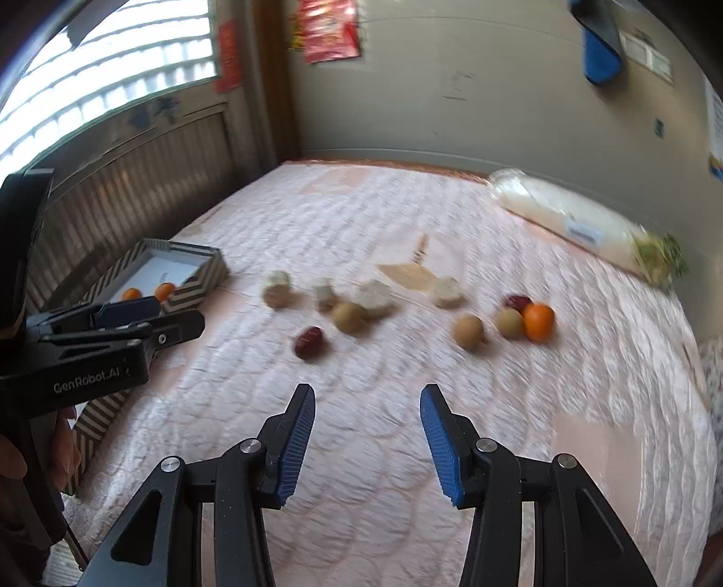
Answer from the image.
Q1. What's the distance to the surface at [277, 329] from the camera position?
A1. 0.238 meters

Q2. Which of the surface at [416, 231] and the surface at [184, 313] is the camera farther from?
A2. the surface at [416, 231]

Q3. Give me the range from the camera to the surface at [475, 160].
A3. 0.632 meters

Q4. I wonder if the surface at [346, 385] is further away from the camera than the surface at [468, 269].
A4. nope

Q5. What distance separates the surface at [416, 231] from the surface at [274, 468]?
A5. 0.320 meters

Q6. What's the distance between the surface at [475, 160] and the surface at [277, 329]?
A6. 0.662 meters

